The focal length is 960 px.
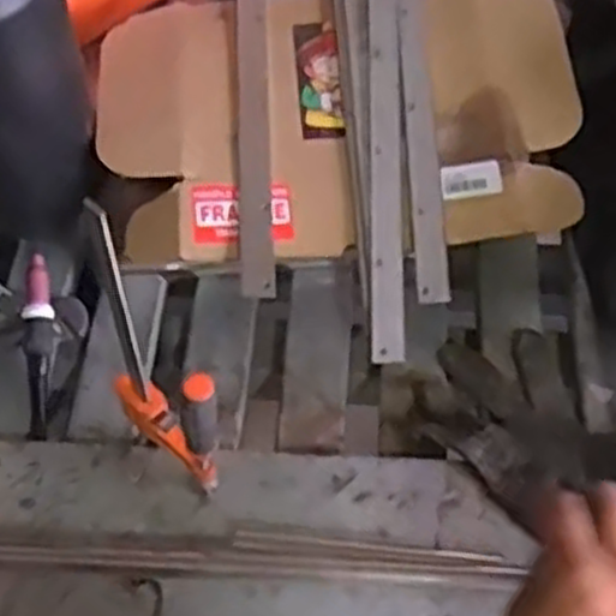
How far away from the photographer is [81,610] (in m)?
0.61

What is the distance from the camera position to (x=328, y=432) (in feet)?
2.31

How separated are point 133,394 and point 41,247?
0.628ft

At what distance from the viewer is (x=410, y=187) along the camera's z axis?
740mm

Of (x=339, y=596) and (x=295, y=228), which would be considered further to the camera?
(x=295, y=228)

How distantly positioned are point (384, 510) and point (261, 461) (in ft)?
0.31

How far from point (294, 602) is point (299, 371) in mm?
195

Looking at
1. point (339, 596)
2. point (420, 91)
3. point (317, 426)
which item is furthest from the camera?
point (420, 91)

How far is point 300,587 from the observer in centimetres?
61.0

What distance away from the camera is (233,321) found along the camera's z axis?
2.452ft

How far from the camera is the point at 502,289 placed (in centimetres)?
76.5

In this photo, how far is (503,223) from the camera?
2.395ft

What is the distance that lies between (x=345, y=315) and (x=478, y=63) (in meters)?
0.23

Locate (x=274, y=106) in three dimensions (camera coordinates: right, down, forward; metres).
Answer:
(-0.027, -0.162, 0.781)

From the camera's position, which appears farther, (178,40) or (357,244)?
(178,40)

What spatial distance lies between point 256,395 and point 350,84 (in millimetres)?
262

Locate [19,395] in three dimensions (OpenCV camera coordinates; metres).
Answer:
(-0.215, 0.066, 0.724)

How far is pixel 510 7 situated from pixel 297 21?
17.8cm

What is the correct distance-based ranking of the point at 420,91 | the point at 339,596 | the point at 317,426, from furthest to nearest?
the point at 420,91 → the point at 317,426 → the point at 339,596

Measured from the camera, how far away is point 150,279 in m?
0.76

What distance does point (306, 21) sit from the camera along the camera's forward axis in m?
0.82

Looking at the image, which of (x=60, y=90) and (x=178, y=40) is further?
(x=178, y=40)

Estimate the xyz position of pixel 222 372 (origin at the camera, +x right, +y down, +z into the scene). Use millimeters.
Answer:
(-65, 49, 730)
